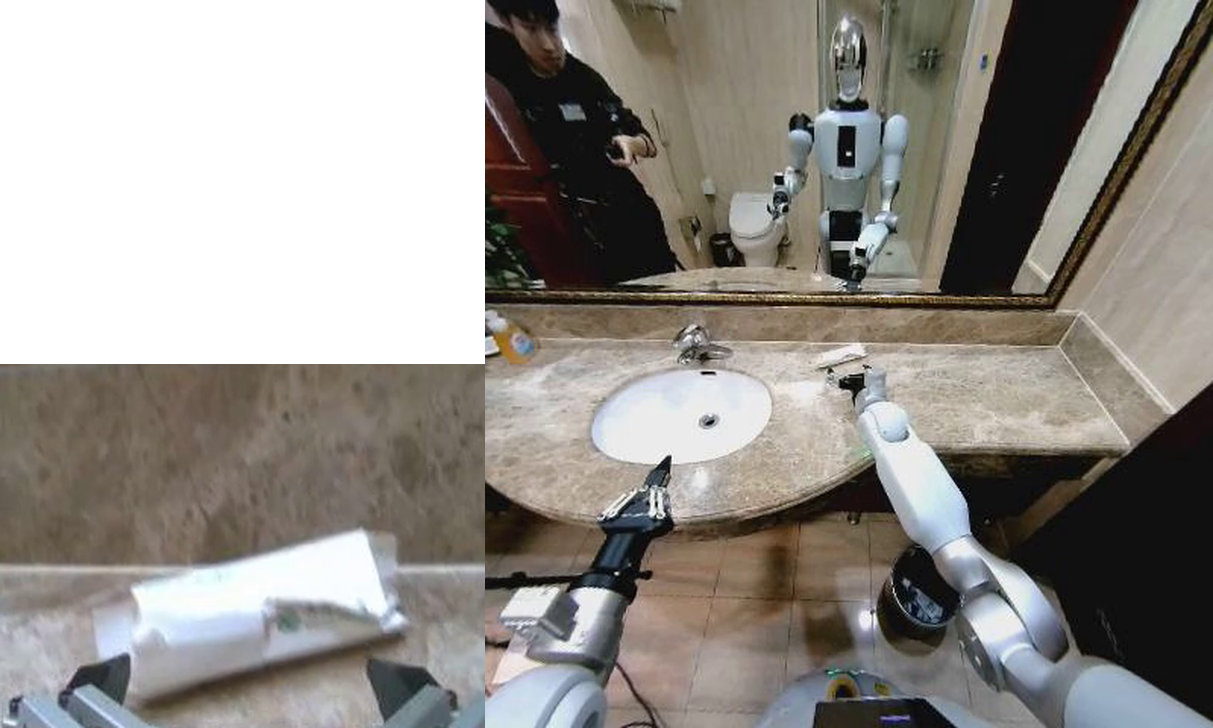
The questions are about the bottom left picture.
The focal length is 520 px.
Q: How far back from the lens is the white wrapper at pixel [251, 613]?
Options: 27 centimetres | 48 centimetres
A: 27 centimetres
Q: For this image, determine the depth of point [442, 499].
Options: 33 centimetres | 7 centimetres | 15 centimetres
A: 33 centimetres
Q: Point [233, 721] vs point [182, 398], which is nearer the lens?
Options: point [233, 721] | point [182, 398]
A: point [233, 721]
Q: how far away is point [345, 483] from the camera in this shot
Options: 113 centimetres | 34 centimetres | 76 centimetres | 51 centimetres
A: 34 centimetres
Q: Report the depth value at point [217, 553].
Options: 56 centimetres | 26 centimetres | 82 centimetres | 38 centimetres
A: 38 centimetres
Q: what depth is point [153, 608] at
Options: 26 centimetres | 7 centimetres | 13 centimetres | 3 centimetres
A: 26 centimetres
